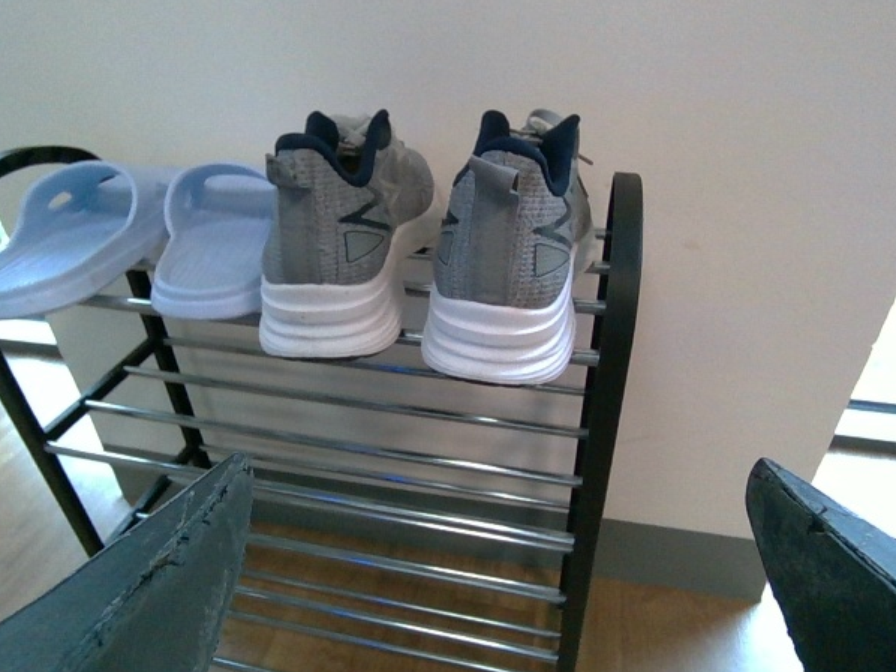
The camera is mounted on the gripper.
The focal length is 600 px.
> Is the gripper lined up with the sneaker at column 516, row 242 to within 20mm? Write 1 for yes and 0 for no.
0
> How far forward along the tool axis does the sneaker at column 516, row 242 sit relative to the gripper's fingertips? Answer in a sentence.
The forward distance from the fingertips along the approach axis to the sneaker at column 516, row 242 is 205mm.
